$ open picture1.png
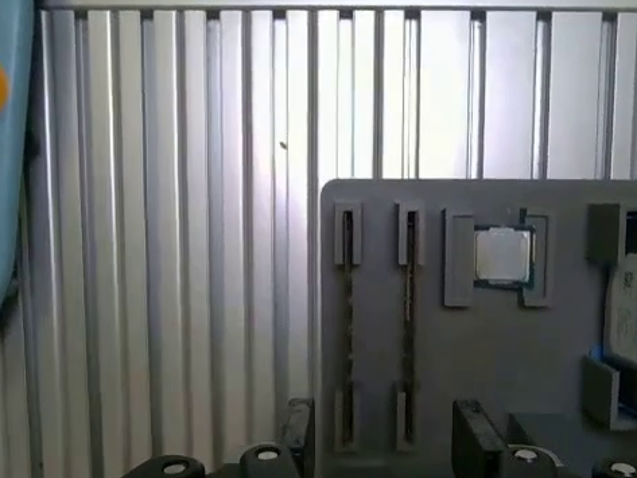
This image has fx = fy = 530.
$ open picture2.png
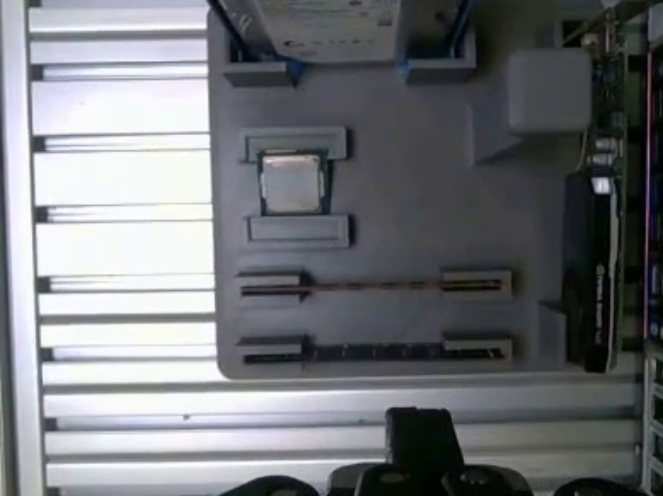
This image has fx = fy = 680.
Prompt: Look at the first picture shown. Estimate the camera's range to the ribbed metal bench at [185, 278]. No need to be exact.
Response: ~33 centimeters.

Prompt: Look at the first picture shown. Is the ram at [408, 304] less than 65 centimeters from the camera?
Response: Yes.

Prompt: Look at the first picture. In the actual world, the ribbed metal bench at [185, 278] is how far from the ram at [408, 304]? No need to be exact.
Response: ~14 centimeters.

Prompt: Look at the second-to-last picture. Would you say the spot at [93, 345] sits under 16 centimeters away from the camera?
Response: No.

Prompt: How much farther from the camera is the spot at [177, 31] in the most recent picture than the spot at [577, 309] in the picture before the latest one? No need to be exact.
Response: 6 centimeters.

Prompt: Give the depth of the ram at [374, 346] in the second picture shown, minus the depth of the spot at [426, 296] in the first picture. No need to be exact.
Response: 5 centimeters.

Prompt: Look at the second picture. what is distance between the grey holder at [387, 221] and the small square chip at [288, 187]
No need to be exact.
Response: ~6 centimeters.

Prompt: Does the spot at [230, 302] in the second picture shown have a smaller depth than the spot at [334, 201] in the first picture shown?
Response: No.

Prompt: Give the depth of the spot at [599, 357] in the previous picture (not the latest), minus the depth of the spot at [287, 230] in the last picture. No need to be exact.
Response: -5 centimeters.

